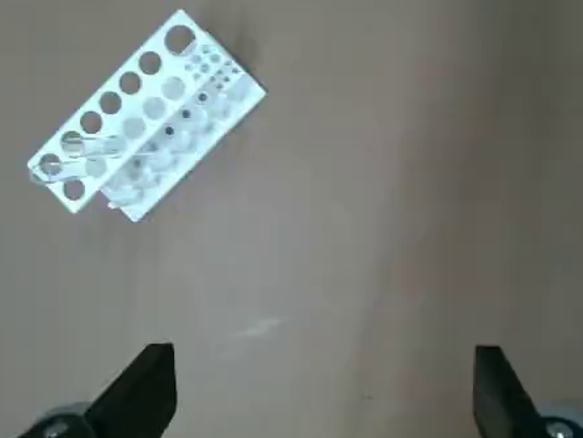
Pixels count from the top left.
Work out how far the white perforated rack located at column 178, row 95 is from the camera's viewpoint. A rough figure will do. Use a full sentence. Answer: The distance from the camera to the white perforated rack located at column 178, row 95 comes out to 50 centimeters.
